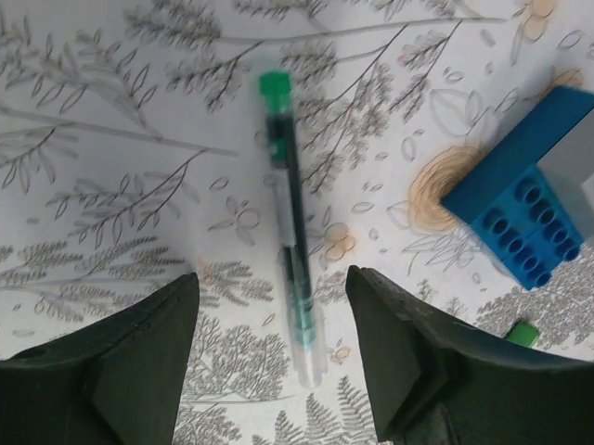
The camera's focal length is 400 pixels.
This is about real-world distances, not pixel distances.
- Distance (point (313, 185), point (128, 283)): 8 centimetres
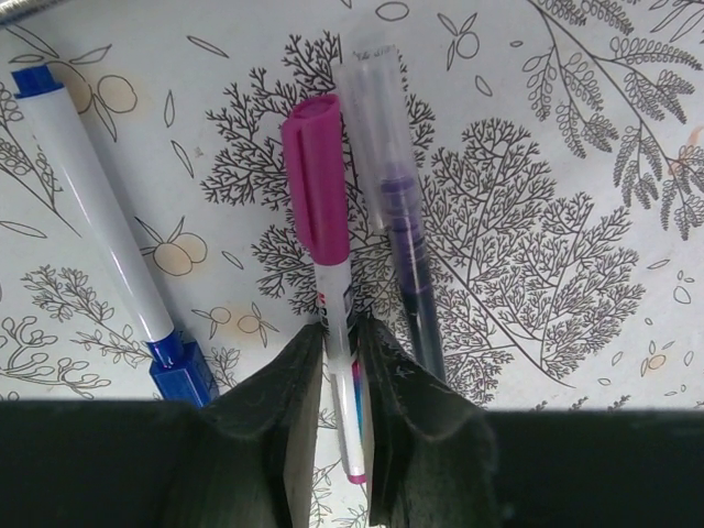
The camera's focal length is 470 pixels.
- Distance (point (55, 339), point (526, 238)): 14 centimetres
